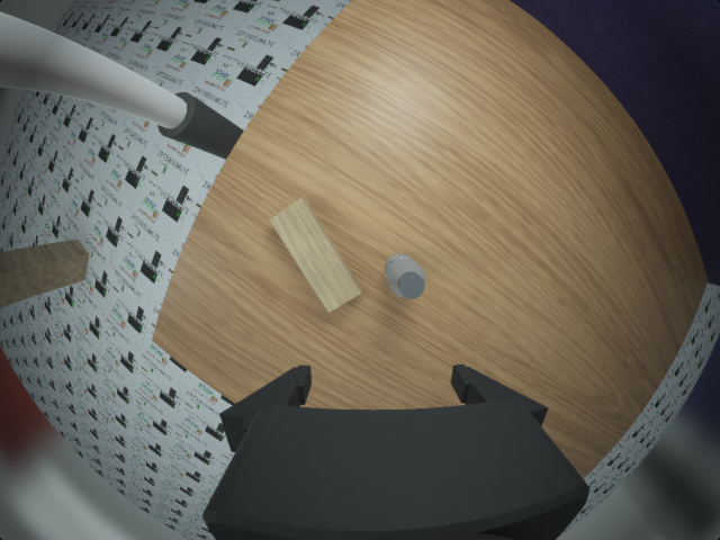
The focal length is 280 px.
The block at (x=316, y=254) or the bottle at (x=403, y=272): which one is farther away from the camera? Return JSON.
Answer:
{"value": "block"}
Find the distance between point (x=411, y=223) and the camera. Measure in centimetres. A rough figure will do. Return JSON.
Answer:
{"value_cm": 42}
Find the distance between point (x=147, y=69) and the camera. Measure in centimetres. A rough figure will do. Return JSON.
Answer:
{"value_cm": 104}
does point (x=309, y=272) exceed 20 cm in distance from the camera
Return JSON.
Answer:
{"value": true}
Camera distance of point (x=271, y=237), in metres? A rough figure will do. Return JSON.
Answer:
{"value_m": 0.43}
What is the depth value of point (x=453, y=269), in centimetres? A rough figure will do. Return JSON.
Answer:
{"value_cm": 43}
